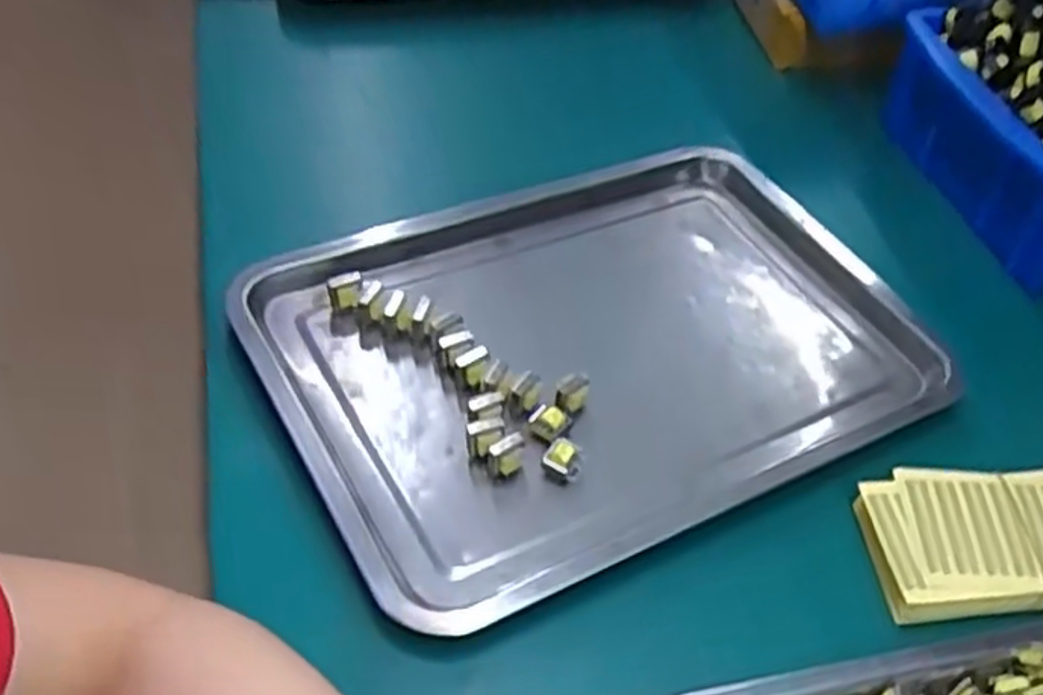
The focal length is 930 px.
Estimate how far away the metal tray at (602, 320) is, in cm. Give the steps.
Edges: (324, 508), (856, 254)
Physical size ≈ 36.3 cm
Size in the image = √((856 - 324)² + (508 - 254)²) = 590 px
Distance = focal length × physical size / size in the image = 930 × 36.3 / 590 = 57.2 cm
